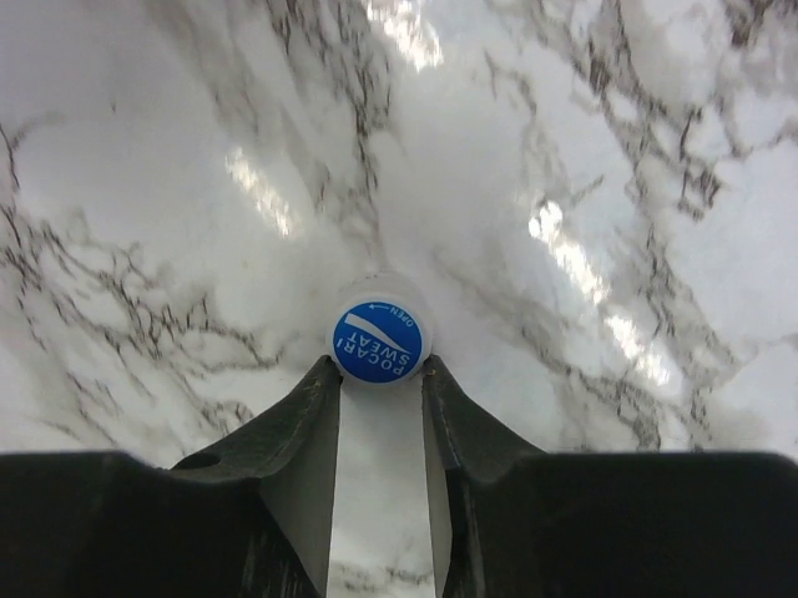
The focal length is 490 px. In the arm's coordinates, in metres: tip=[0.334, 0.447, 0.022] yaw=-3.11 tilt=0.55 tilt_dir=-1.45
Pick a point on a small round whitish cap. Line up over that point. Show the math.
Small round whitish cap: pixel (380, 330)
Going straight down, the gripper lands at: (382, 366)
Error right in the picture: about 0.002 m
Error up in the picture: about 0.018 m
Picture right, in the arm's axes = (cos(yaw), sin(yaw)) = (cos(-3.11), sin(-3.11)) = (-1.000, -0.032)
Picture up, in the arm's axes = (-sin(yaw), cos(yaw)) = (0.032, -1.000)
Move = error right * picture right + error up * picture up = 0.002 * (-1.000, -0.032) + 0.018 * (0.032, -1.000) = (-0.001, -0.018) m
New position = tip + move = (0.334, 0.447) + (-0.001, -0.018) = (0.333, 0.429) m
Distance to move = sqrt((-0.001)^2 + (-0.018)^2) = 0.018 m
Lined up before moving (within 0.02 m)? 0.018 < 0.02, so yes
